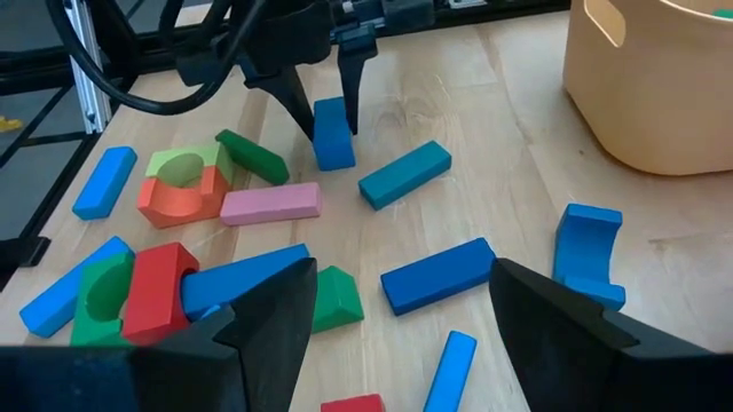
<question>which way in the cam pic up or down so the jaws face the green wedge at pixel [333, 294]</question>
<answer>Down.</answer>
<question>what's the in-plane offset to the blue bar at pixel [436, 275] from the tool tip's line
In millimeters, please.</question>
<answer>Right by 30 millimeters, down by 64 millimeters.</answer>
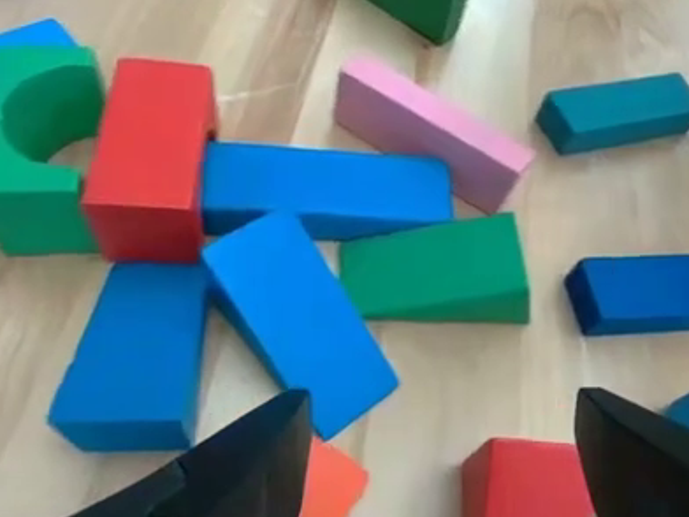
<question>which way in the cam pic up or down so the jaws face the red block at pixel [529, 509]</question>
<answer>Down.</answer>
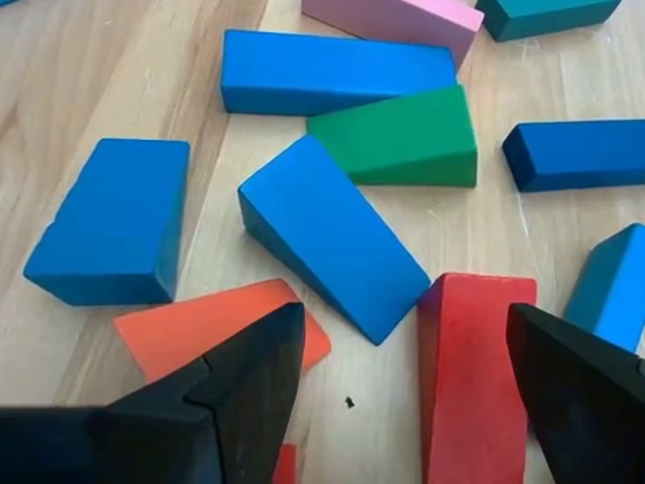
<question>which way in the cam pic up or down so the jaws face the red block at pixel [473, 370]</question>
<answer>Down.</answer>
